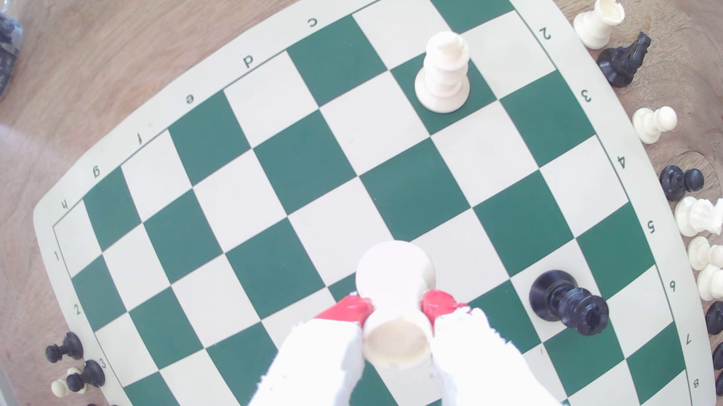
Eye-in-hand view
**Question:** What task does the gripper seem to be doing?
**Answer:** It seems to be moving a white chess piece over a chessboard.

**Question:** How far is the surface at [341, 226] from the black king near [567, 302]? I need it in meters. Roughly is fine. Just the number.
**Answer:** 0.10

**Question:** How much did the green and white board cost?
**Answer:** The photo can't show what the board cost.

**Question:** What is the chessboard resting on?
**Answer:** A brown, wood-look surface

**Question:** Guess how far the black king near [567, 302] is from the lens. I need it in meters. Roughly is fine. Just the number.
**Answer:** 0.16

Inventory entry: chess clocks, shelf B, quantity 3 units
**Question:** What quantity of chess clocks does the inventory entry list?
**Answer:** The entry lists 3 units.

